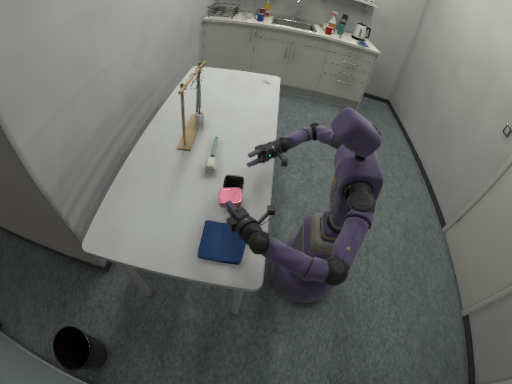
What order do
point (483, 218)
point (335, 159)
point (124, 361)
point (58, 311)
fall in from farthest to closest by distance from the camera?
1. point (483, 218)
2. point (58, 311)
3. point (124, 361)
4. point (335, 159)

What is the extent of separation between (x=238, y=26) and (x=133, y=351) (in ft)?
10.31

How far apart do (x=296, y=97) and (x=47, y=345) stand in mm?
3593

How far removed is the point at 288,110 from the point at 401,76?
193.6 cm

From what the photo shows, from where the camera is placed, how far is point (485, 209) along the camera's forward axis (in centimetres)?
147.9

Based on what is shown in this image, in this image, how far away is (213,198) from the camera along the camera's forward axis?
1.01 meters

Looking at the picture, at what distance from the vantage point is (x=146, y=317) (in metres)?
1.31

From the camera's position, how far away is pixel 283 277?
1.42 m

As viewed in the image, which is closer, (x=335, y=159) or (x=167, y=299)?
(x=335, y=159)

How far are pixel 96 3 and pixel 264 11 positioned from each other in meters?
2.29

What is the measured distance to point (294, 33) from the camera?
2444mm

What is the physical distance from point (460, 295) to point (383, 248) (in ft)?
3.00

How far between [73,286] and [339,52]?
3.41 meters

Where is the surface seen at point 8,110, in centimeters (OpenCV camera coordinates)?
(-84.4, -27.8, 53.1)

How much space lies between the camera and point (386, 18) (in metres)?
2.50

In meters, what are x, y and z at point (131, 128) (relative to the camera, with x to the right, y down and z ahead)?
(-0.841, -0.429, 1.528)

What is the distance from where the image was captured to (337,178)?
86.3 centimetres

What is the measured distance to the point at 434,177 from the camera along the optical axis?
2257 mm

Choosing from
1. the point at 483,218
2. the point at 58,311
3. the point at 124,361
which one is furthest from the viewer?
the point at 483,218

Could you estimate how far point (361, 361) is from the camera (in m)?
1.26

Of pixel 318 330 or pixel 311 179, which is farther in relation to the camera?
pixel 311 179

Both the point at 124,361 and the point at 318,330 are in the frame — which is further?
the point at 318,330

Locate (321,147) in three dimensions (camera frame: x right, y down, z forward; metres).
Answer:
(0.672, -0.457, 2.506)
